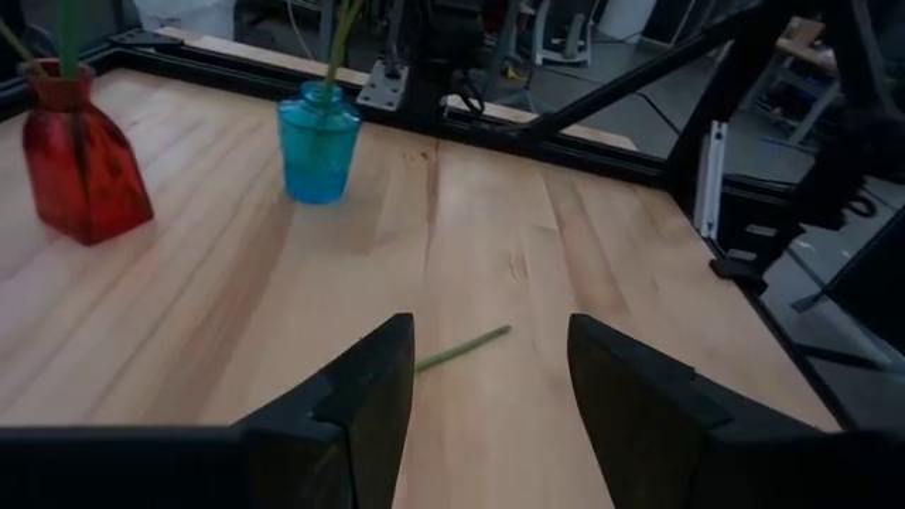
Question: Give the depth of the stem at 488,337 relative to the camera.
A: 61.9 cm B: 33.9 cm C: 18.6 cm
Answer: B

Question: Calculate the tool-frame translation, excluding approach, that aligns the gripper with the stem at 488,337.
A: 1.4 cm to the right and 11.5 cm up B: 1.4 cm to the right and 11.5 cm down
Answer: B

